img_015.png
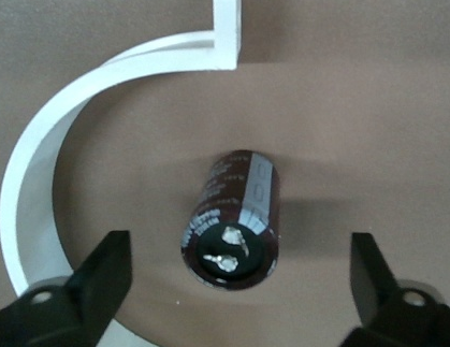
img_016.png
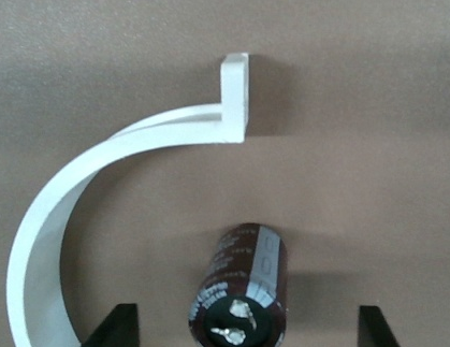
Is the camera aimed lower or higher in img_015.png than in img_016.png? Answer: lower
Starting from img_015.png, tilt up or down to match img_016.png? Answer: up
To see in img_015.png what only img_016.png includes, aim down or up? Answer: up
